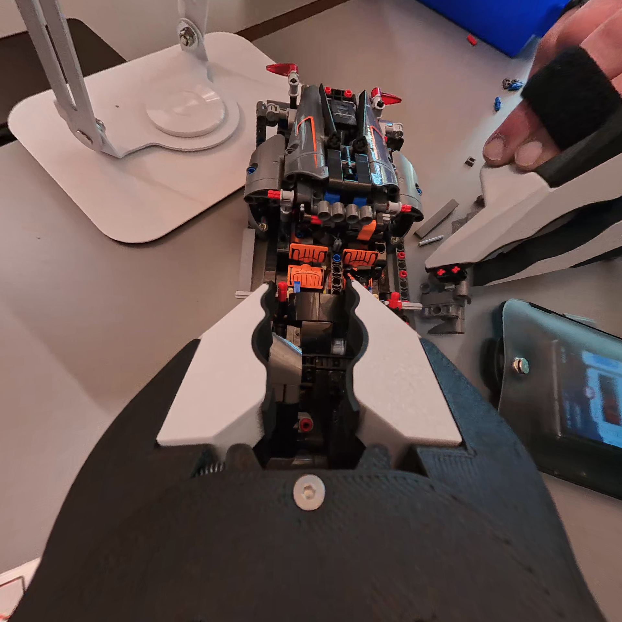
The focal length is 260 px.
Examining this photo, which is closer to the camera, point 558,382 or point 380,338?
point 380,338

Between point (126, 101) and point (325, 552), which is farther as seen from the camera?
point (126, 101)

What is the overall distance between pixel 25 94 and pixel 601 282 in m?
0.511

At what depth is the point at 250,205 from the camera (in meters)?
0.175

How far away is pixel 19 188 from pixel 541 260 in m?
0.341

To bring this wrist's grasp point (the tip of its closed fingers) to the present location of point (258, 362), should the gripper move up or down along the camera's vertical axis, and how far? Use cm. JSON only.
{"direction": "down", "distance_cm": 3.2}

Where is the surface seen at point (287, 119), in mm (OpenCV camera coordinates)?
(-17, -139, 189)

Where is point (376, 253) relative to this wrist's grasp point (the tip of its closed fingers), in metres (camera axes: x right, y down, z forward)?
(0.042, -0.021, 0.015)

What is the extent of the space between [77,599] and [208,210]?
20.6 cm

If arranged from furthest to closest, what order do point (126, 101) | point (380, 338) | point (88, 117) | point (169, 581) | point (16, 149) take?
point (126, 101)
point (16, 149)
point (88, 117)
point (380, 338)
point (169, 581)

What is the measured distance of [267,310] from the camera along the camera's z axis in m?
0.112

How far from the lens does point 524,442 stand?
6.23 inches

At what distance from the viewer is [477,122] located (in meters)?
0.280

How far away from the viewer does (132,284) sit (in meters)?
0.173

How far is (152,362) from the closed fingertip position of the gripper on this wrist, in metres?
0.108

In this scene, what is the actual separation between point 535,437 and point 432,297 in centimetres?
10.5

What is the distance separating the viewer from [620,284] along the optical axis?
231 millimetres

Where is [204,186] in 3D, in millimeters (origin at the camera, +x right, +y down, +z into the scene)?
(-83, -97, 203)

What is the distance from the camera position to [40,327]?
0.516 feet

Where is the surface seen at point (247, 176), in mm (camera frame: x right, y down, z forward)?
(-40, -86, 167)

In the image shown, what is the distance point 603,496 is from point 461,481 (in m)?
0.212

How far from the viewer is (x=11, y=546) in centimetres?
12.4

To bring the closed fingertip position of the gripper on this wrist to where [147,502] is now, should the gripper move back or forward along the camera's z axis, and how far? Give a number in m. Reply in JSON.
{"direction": "back", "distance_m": 0.101}

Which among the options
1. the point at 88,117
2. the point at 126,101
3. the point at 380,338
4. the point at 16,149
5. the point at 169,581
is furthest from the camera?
the point at 126,101

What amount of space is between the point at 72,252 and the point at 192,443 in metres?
0.188

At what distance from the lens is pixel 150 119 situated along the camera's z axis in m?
0.208
